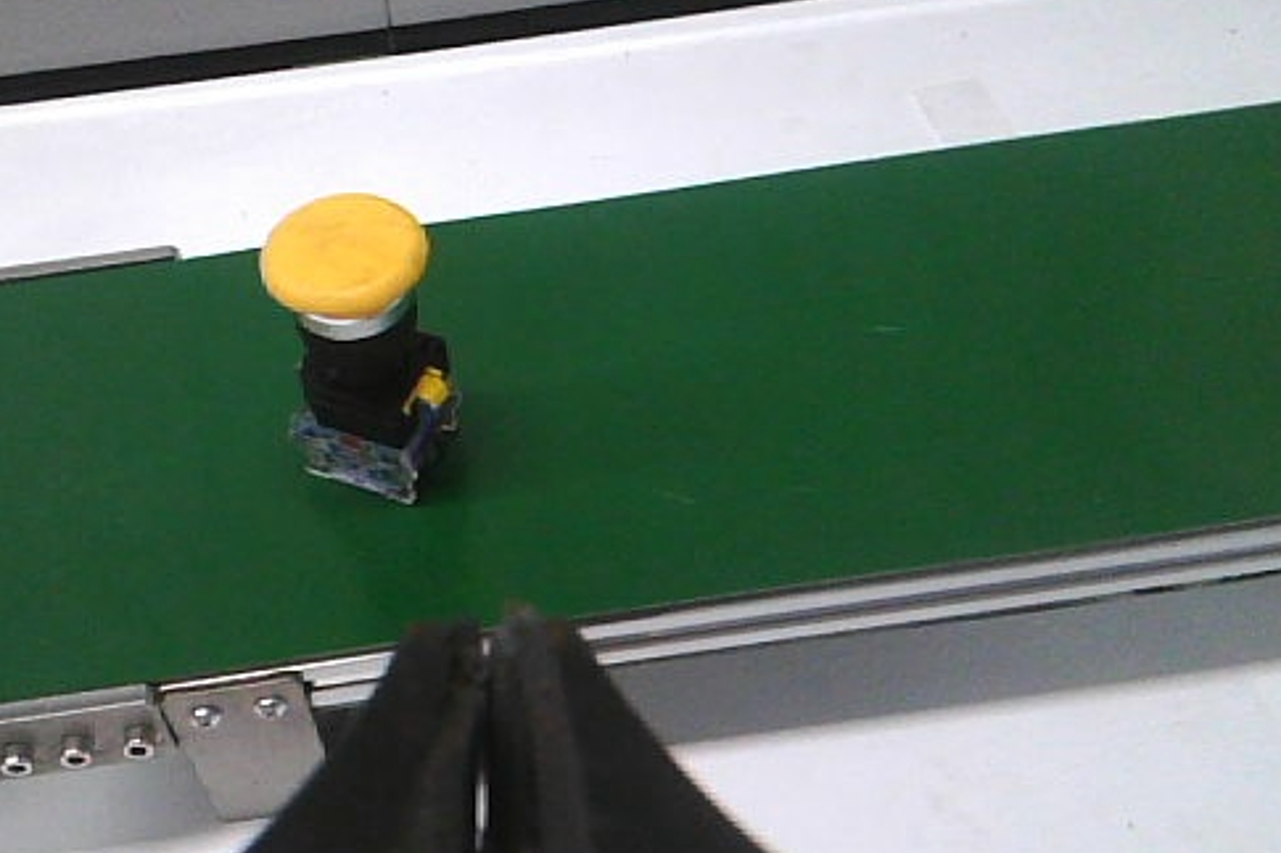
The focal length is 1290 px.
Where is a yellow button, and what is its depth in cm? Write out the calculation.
Location: (344, 254)
Endpoints: (262, 254), (426, 254)
Apparent span = 426 - 262 = 164 px
Actual span ~ 3.7 cm
Depth = focal length * actual span / apparent span = 1290 * 3.7 / 164 = 29.1 cm
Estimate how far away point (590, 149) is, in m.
0.53
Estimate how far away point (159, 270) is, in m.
0.40
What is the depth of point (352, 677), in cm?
30.9
